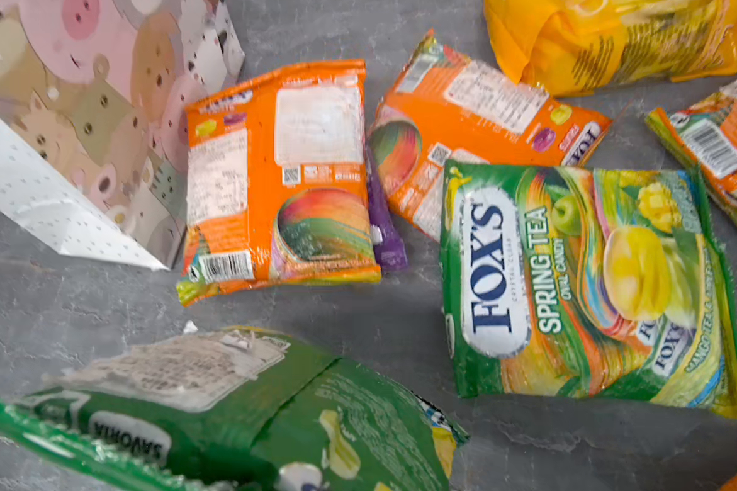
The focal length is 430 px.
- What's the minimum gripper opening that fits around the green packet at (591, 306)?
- The green packet at (591, 306) is approximately 0.154 m in width.
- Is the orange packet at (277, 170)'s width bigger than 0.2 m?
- no
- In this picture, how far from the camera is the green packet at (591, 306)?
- Measured from the camera, the green packet at (591, 306) is 0.226 m away.
